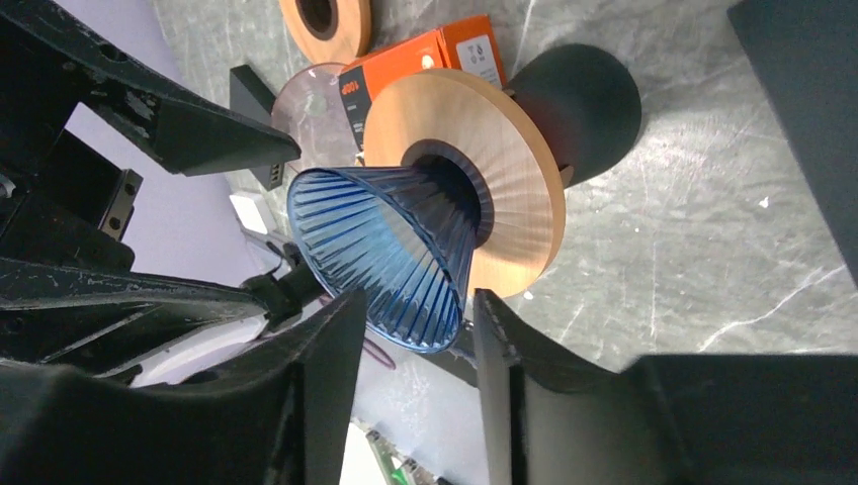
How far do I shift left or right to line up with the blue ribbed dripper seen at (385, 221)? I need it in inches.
left by 0.8 in
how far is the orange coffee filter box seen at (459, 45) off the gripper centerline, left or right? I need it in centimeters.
right by 2.0 cm
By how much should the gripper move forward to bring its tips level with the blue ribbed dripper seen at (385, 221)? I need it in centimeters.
7.4 cm
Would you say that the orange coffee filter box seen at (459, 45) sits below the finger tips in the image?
no
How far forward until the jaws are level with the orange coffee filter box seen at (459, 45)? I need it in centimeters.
20.8 cm
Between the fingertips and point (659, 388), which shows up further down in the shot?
point (659, 388)
